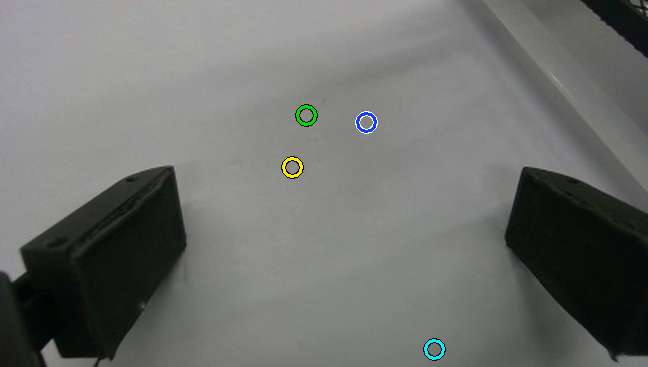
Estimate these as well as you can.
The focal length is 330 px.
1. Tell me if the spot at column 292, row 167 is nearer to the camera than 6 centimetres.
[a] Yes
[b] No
b
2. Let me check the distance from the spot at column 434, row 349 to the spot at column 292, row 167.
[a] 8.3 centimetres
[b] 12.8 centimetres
a
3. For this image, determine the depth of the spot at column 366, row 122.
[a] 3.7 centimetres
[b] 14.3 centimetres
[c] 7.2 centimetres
b
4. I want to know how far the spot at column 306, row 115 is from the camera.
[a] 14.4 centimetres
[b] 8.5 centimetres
a
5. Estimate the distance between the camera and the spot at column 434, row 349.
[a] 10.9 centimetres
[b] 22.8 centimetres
a
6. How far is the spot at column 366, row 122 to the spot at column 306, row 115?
2.6 centimetres
